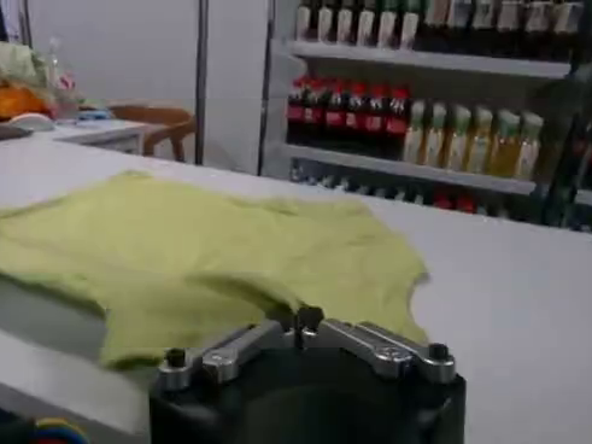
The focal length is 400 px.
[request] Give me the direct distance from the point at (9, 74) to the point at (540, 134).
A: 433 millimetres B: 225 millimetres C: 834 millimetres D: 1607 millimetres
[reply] D: 1607 millimetres
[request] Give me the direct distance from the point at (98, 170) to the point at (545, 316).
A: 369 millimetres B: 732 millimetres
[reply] B: 732 millimetres
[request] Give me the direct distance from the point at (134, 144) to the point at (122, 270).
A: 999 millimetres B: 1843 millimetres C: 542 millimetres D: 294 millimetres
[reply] A: 999 millimetres
